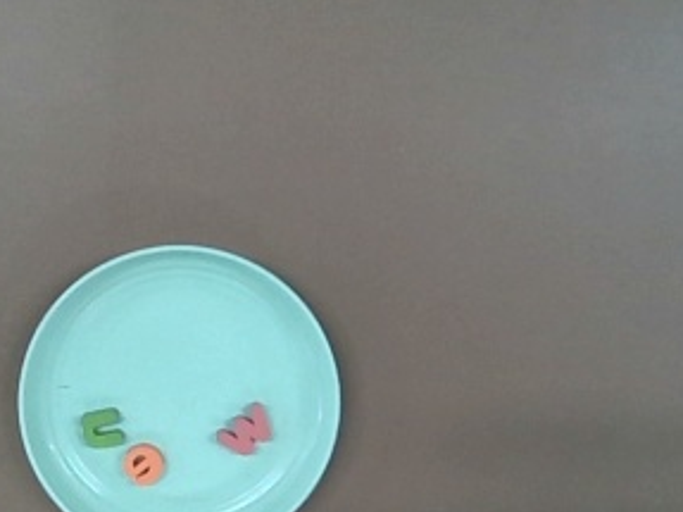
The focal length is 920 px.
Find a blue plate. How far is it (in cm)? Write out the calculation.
Pixel: (174, 336)
Opposite edges: (20, 402), (339, 402)
Apparent size = 339 − 20 = 319 px
Actual size ≈ 19.9 cm
Distance = focal length × actual size / apparent size = 920 × 19.9 / 319 = 57.4 cm
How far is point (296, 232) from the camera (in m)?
0.58
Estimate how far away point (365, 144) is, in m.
0.58
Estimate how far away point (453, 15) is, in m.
0.57
